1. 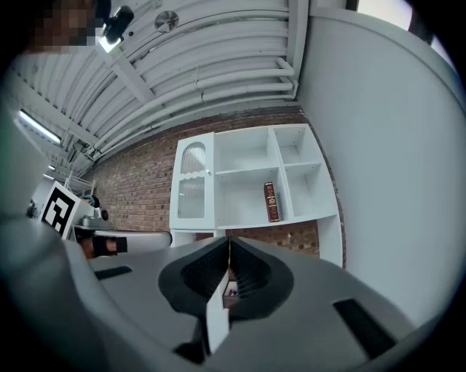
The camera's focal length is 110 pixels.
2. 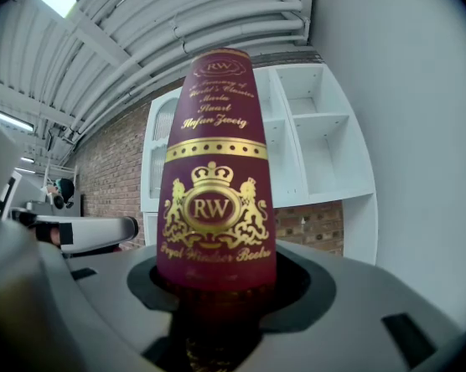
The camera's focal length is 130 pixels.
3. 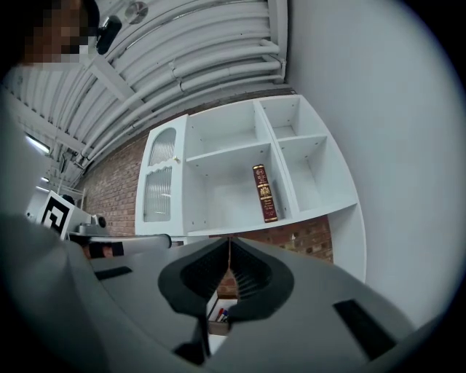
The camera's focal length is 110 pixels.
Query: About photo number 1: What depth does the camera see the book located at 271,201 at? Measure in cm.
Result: 57.8 centimetres
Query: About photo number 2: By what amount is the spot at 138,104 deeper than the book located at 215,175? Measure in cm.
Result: 110.4 centimetres
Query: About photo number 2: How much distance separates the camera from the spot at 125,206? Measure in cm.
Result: 100.7 centimetres
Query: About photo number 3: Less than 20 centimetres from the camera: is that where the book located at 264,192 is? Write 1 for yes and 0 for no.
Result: 0
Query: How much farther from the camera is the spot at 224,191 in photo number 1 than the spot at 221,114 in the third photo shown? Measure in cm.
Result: 27.9 centimetres
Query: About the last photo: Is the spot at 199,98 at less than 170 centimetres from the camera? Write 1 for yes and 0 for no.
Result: 1
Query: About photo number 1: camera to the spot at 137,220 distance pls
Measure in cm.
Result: 101.6 centimetres
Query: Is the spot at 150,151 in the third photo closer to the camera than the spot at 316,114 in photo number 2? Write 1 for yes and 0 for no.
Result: 0
